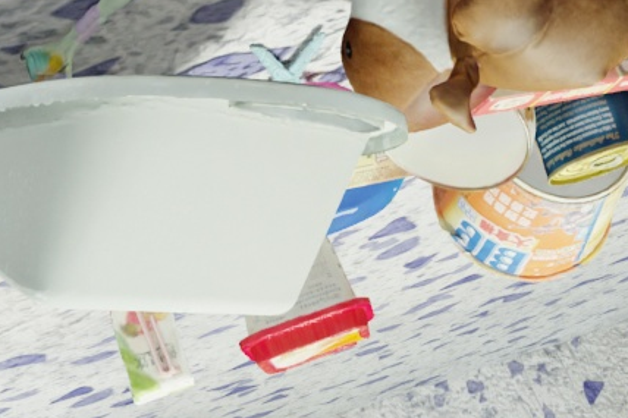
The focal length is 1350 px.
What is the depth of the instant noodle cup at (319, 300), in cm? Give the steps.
Endpoints: (338, 257), (243, 353)
True span: about 11.7 cm
Span in the image = sqrt((338 - 243)^2 + (353 - 257)^2) = 135 px
Depth = focal length * true span / span in the image = 1350 * 11.7 / 135 = 117.0 cm
